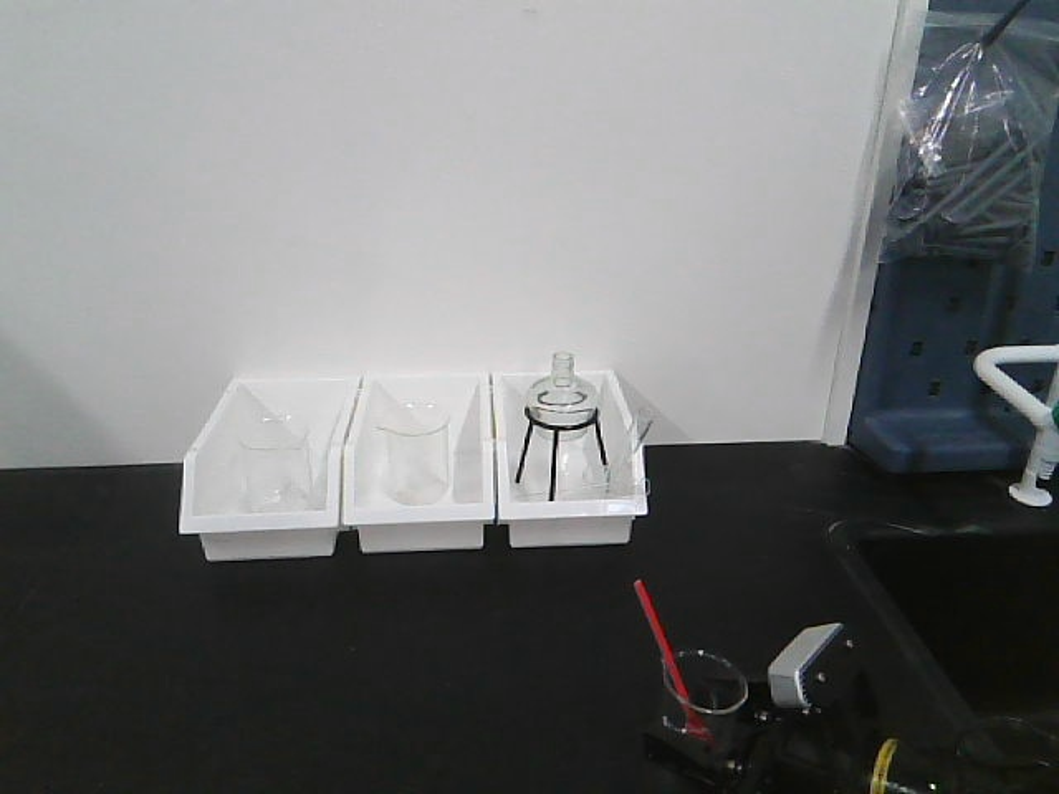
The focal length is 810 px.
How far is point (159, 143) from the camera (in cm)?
88.6
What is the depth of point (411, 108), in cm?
88.6
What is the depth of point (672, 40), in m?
0.877
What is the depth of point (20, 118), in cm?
85.5
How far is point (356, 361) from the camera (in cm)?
99.6
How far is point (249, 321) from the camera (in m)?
0.971
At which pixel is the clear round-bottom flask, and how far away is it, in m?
(563, 407), 0.895 m
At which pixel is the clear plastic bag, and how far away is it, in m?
(968, 174), 0.877 m
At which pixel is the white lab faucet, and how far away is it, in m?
(1030, 492), 0.945 m
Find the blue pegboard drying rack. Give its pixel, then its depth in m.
(924, 406), 1.060 m
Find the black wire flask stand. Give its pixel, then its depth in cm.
(553, 450), 103.7 cm
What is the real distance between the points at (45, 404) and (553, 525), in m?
0.640
